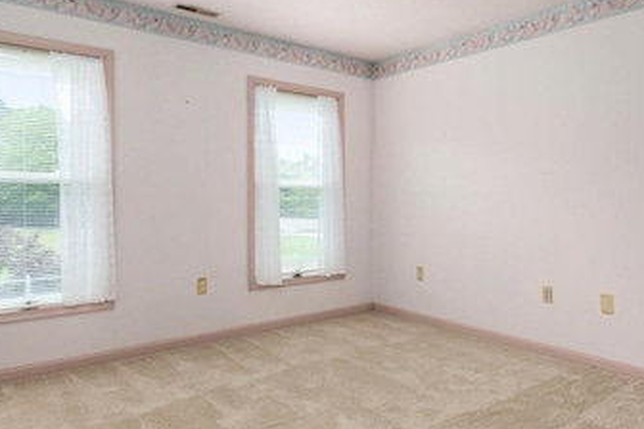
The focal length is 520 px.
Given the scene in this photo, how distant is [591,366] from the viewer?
334 centimetres

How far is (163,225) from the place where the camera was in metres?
3.87

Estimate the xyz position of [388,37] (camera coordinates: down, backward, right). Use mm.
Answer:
(-1495, -4294, 566)

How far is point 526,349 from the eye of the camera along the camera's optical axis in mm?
3741

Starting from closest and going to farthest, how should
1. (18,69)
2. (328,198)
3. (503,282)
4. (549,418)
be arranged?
(549,418)
(18,69)
(503,282)
(328,198)

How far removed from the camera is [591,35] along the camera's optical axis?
3.33 meters

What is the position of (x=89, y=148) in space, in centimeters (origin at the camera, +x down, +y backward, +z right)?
(-44, -349, -151)

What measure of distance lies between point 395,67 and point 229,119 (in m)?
1.69

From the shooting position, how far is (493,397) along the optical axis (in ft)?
9.42

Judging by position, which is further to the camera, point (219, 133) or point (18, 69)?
point (219, 133)

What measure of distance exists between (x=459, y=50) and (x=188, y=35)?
2160 millimetres

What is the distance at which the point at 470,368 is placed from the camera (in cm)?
336

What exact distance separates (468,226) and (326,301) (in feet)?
4.80

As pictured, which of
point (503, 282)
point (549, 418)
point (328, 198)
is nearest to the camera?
point (549, 418)

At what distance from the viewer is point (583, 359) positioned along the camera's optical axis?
3.40 m

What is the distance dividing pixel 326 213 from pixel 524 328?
1.92m

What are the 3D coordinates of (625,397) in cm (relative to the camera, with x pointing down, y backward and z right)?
(102, -283, 170)

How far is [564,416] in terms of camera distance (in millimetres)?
2606

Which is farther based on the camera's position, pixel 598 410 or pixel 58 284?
pixel 58 284

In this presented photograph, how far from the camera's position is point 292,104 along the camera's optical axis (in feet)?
15.0

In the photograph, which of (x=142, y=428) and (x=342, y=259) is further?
(x=342, y=259)

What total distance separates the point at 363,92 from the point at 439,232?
158cm

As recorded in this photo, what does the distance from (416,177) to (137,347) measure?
2645 millimetres
